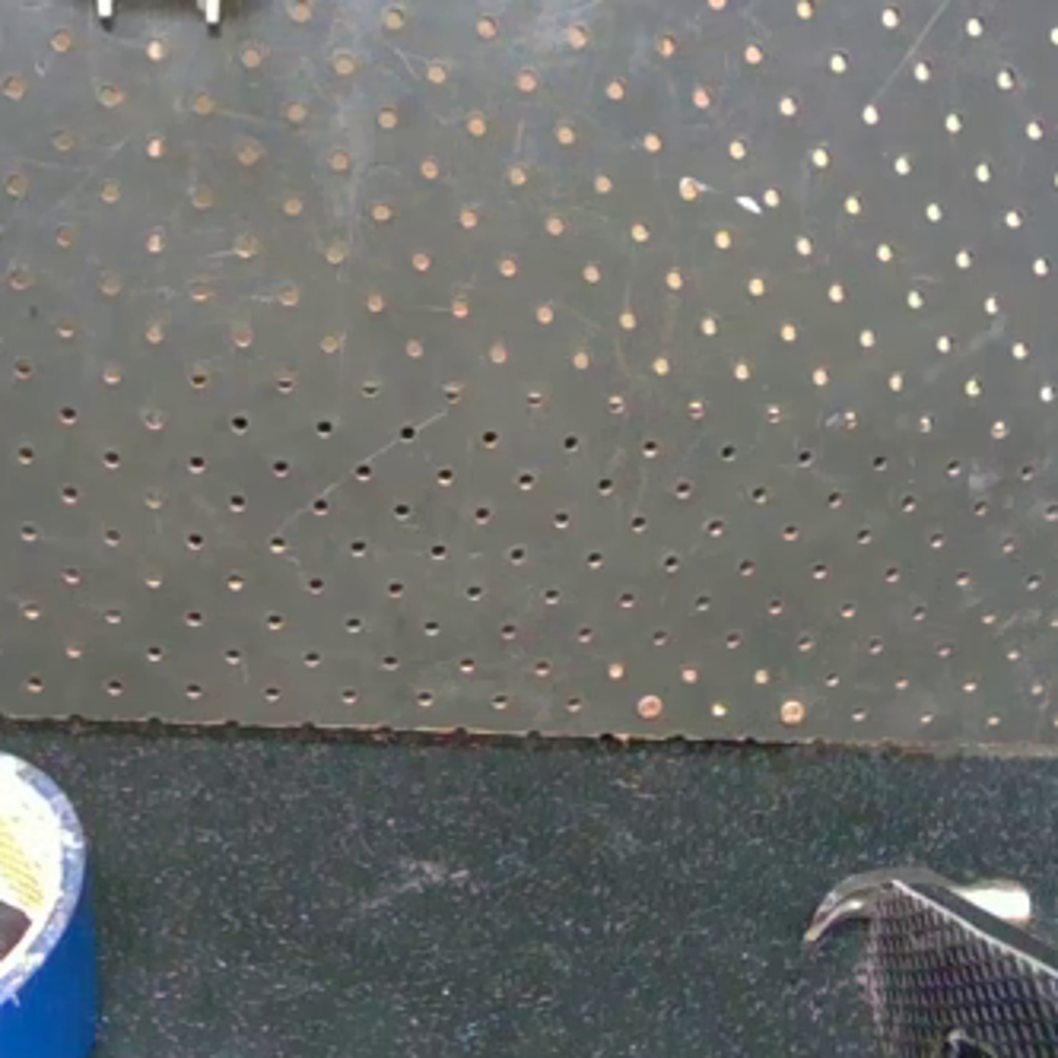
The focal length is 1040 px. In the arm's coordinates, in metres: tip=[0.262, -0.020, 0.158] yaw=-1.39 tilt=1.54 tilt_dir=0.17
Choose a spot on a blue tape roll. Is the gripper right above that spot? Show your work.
Blue tape roll: at (39, 1034)
Where the gripper would land: below the picture
Offset right in the picture ≈ -0.066 m
Offset up in the picture ≈ 0.069 m
Picture right, in the arm's axes = (cos(yaw), sin(yaw)) = (cos(-1.39), sin(-1.39)) = (0.180, -0.984)
Picture up, in the arm's axes = (-sin(yaw), cos(yaw)) = (0.984, 0.180)
Move = offset right · picture right + offset up · picture up = -0.066 · (0.180, -0.984) + 0.069 · (0.984, 0.180) = (0.056, 0.077) m
Target = tip + move = (0.262, -0.020) + (0.056, 0.077) = (0.318, 0.057) m
Length of the move = √(0.056² + 0.077²) = 0.095 m
Lined up (within 0.02 m)? 0.095 ≥ 0.02, so no
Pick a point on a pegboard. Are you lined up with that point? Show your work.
Pegboard: at (401, 382)
Where the gripper would land: below the picture
Offset right in the picture ≈ 0.001 m
Offset up in the picture ≈ 0.230 m
Picture right, in the arm's axes = (cos(yaw), sin(yaw)) = (cos(-1.39), sin(-1.39)) = (0.180, -0.984)
Picture up, in the arm's axes = (-sin(yaw), cos(yaw)) = (0.984, 0.180)
Move = offset right · picture right + offset up · picture up = 0.001 · (0.180, -0.984) + 0.230 · (0.984, 0.180) = (0.227, 0.040) m
Target = tip + move = (0.262, -0.020) + (0.227, 0.040) = (0.489, 0.020) m
Length of the move = √(0.227² + 0.040²) = 0.230 m
Lined up (within 0.02 m)? 0.230 ≥ 0.02, so no
